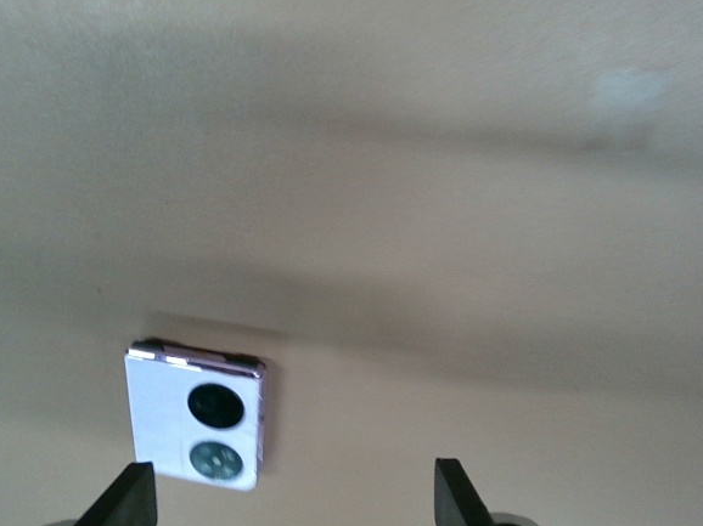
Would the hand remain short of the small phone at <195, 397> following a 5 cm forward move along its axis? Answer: Yes
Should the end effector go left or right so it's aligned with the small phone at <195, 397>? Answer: left
